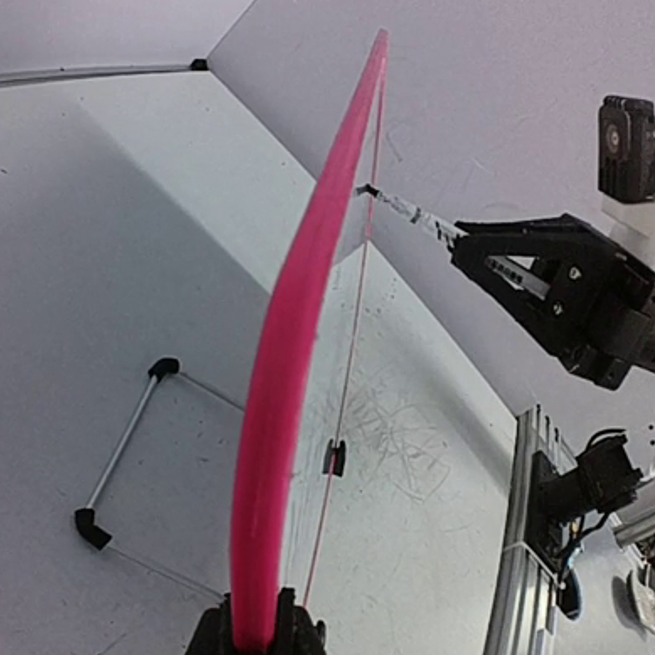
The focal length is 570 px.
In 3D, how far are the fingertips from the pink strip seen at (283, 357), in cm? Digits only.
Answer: 5.5
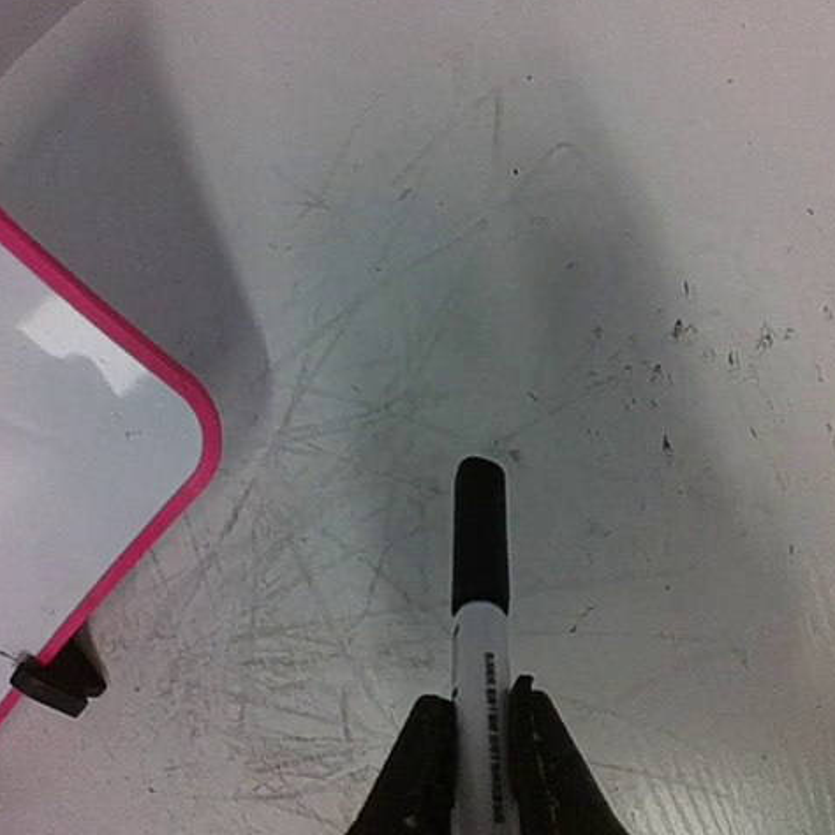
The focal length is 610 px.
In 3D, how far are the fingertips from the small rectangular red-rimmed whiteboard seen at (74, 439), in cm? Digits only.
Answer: 13.8
